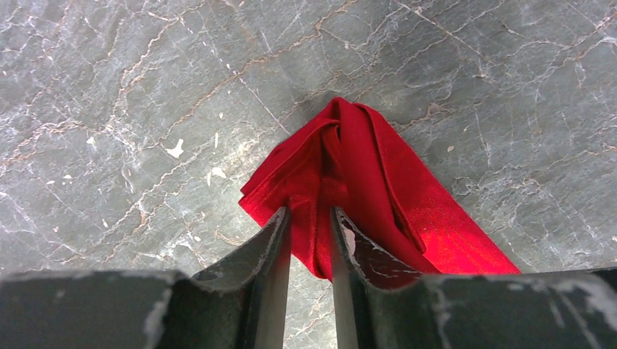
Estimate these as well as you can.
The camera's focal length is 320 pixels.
required lateral move for the bright red shiny cloth at x=345, y=163: right
fingers to the bright red shiny cloth at x=345, y=163 forward along the gripper's axis: 1.5 cm
